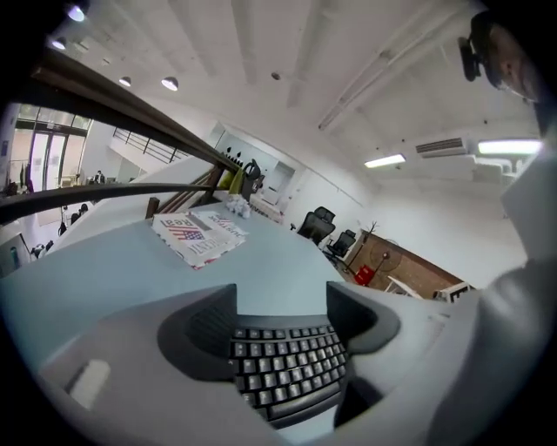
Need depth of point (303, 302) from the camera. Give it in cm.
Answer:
31.5 centimeters
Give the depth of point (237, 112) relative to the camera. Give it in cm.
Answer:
310.2 centimeters
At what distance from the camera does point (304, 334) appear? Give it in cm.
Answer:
21.6 centimeters
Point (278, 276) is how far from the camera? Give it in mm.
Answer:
376 millimeters
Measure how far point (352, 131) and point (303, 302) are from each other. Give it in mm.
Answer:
3940 millimeters
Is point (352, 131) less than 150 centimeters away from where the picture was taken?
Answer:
No
